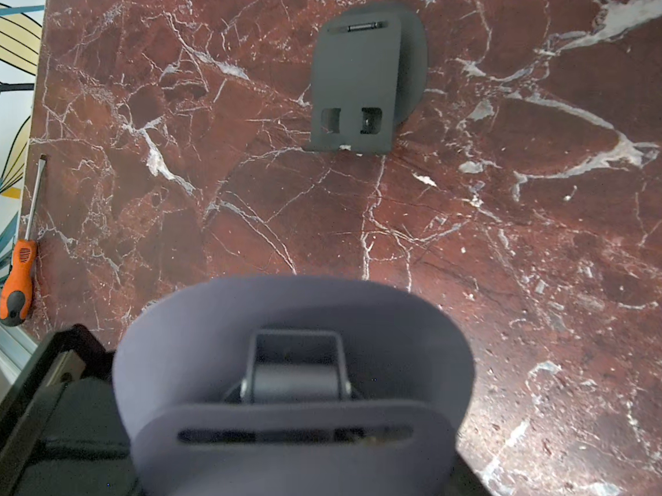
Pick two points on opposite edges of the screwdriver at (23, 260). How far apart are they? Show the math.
Physical span ≈ 19.7 cm
Edge pixels: (11, 325), (45, 155)
Span in pixels = √((45 - 11)² + (325 - 155)²) = 173 px
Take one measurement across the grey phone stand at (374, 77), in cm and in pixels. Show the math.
Physical span ≈ 7.5 cm
Edge pixels: (311, 74), (425, 80)
Span in pixels = √((425 - 311)² + (80 - 74)²) = 114 px
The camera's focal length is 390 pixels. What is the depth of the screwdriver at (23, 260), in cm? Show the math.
Depth = focal length · physical span / span in pixels = 390 · 19.7 / 173 = 44.4 cm
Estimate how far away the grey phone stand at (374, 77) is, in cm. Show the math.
Depth = focal length · physical span / span in pixels = 390 · 7.5 / 114 = 25.7 cm
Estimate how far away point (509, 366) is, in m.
0.233
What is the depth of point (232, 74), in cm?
32.6
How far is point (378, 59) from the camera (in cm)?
24.6
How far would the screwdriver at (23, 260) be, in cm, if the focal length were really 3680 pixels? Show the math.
Depth = focal length · physical span / span in pixels = 3680 · 19.7 / 173 = 419.1 cm
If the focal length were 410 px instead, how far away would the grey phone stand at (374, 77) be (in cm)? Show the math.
Depth = focal length · physical span / span in pixels = 410 · 7.5 / 114 = 27.0 cm
